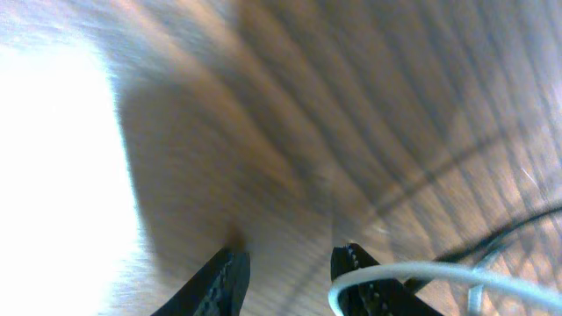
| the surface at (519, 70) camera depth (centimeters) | 9.7 |
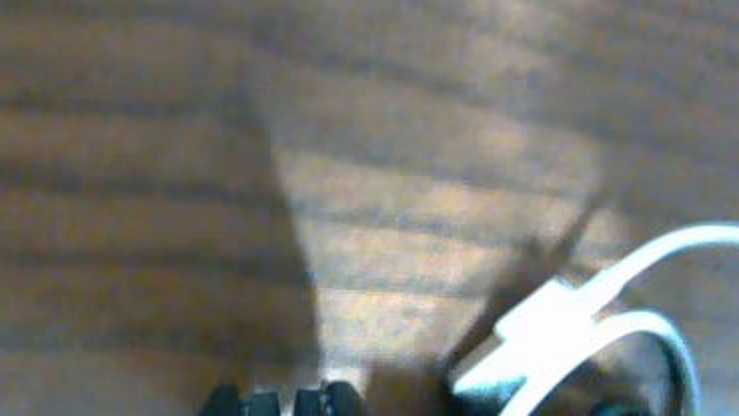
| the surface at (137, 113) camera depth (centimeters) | 7.9 |
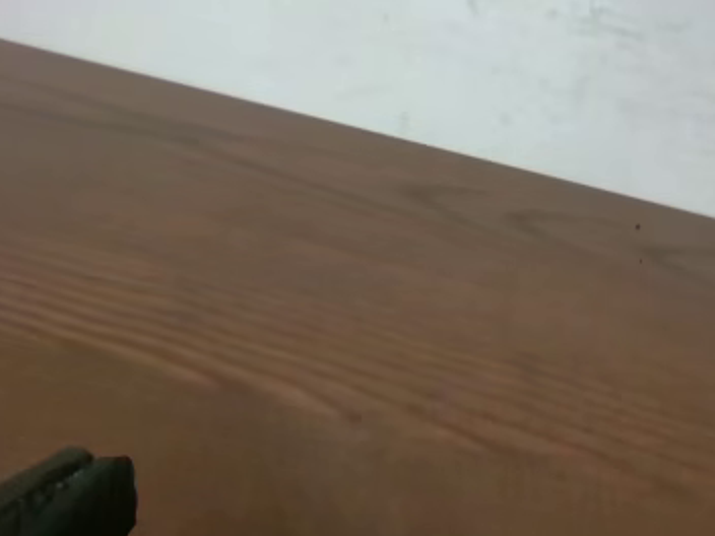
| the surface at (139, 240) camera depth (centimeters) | 41.7 |
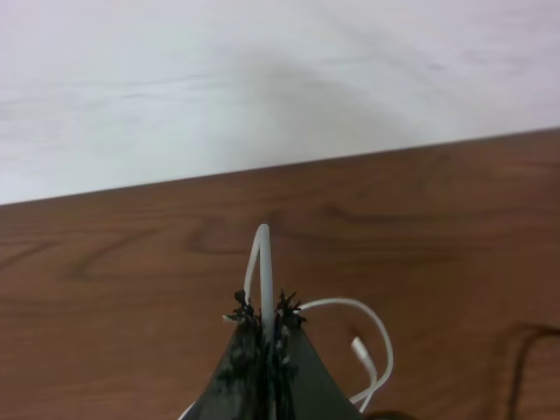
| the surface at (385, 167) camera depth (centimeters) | 50.3 |
